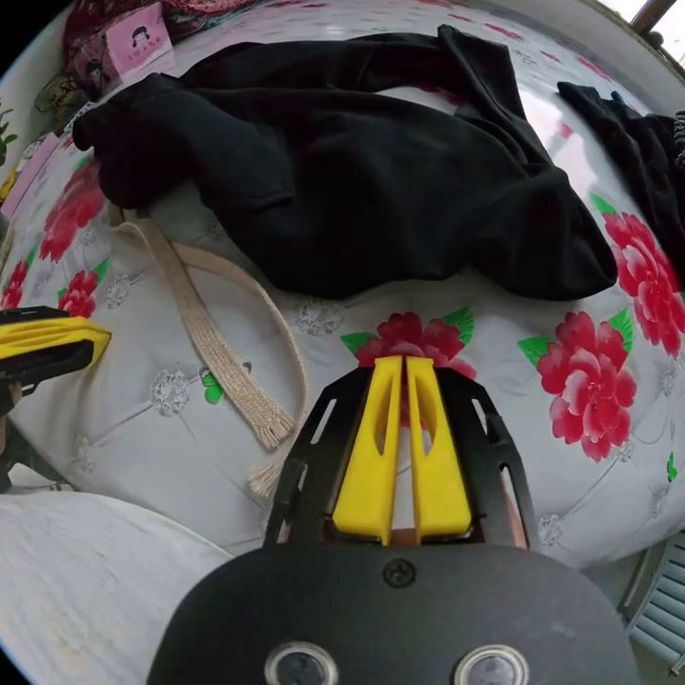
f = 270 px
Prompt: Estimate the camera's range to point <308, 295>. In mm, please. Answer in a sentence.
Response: The z-distance from the camera to point <308, 295> is 201 mm.

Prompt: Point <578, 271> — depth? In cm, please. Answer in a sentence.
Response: The estimated depth of point <578, 271> from the camera is 15.9 cm.

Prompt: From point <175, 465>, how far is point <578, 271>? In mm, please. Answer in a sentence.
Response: The distance separating point <175, 465> and point <578, 271> is roughly 356 mm.

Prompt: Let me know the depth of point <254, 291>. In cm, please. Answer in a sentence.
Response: Point <254, 291> sits 19.3 cm from the camera.

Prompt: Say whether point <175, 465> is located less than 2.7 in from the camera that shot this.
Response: no

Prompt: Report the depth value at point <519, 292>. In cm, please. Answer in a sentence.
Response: In camera coordinates, point <519, 292> has a depth of 17.6 cm.

